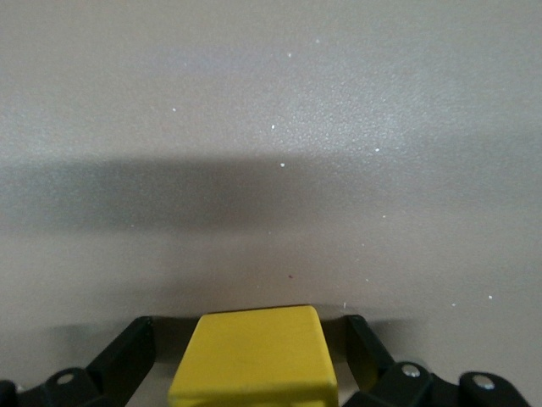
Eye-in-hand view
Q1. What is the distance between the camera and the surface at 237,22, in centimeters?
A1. 12.6

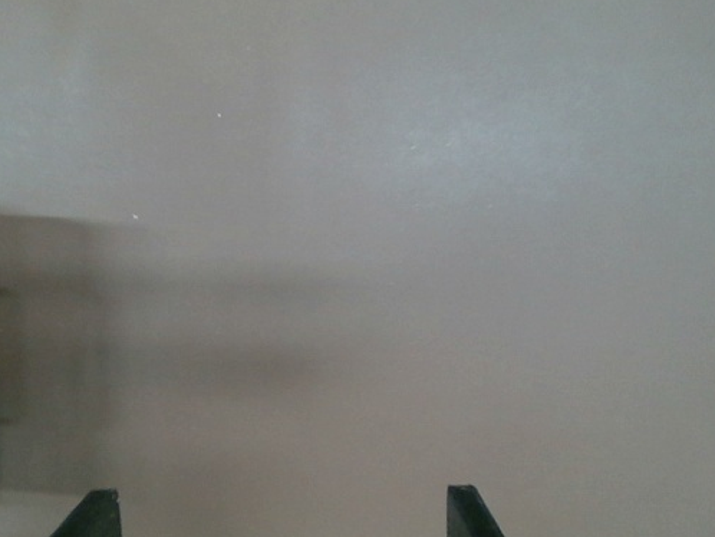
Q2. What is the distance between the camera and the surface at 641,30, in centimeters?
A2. 59.8

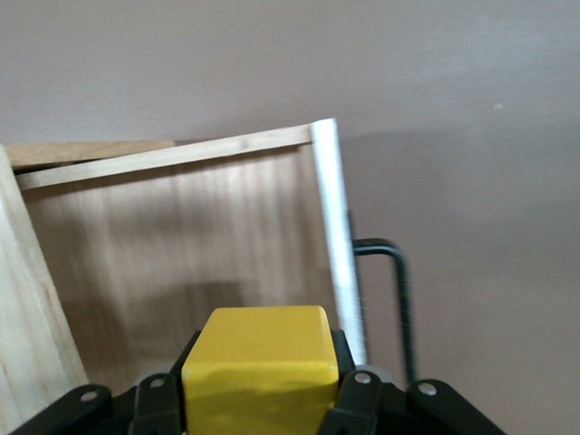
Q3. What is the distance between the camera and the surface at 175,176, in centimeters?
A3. 23.9

